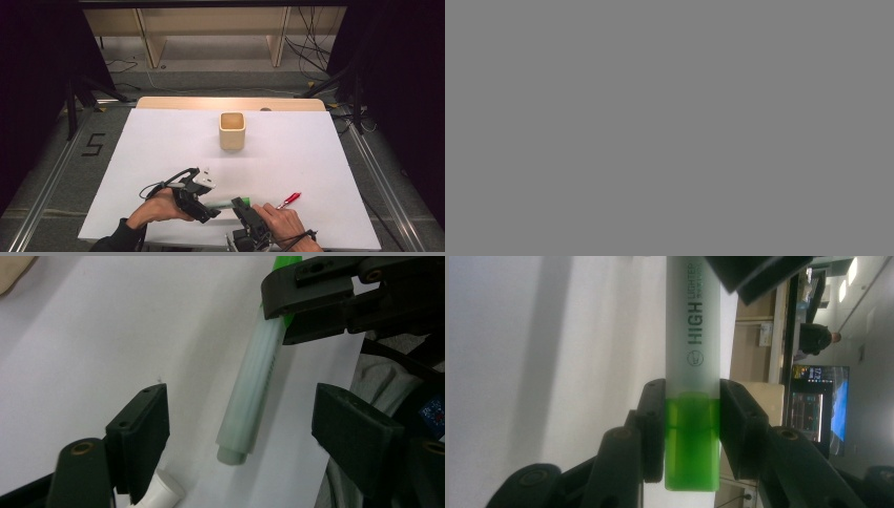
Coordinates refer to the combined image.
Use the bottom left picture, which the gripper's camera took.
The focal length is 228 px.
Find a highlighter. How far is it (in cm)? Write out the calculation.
Pixel: (252, 393)
Endpoints: (228, 464), (274, 319)
Size in the image = √((274 - 228)² + (464 - 319)²) = 152 px
Actual size ≈ 7.3 cm
Distance = focal length × actual size / size in the image = 228 × 7.3 / 152 = 10.9 cm
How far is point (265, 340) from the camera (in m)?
0.11
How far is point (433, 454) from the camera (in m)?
0.06
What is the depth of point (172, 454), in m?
0.17
